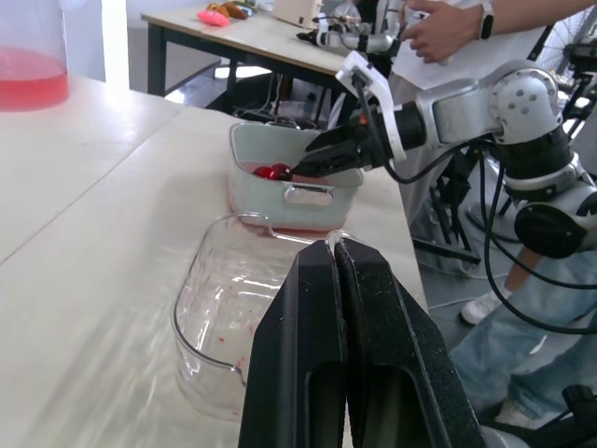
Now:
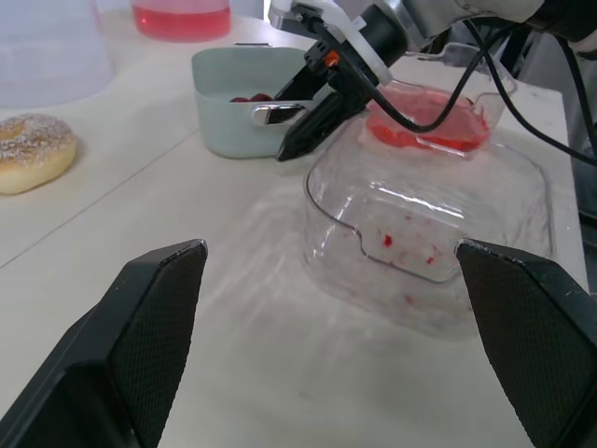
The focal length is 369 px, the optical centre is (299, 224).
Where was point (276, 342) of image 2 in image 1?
out of view
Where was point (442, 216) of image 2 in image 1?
hidden
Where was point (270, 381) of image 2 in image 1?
out of view
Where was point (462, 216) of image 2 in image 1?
hidden
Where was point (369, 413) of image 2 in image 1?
out of view
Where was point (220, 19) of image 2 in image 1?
[52, 85]
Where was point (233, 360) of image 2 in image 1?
out of view
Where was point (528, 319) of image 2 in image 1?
on the gripper
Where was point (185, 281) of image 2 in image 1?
on the gripper
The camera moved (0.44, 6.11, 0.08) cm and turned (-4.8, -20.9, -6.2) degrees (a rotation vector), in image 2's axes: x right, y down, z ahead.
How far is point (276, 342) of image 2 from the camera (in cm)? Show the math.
In image 1: out of view, so can't triangulate
Depth ≈ 22.4 cm
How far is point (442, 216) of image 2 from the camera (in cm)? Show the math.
In image 1: hidden, so can't triangulate
Depth ≈ 32.5 cm
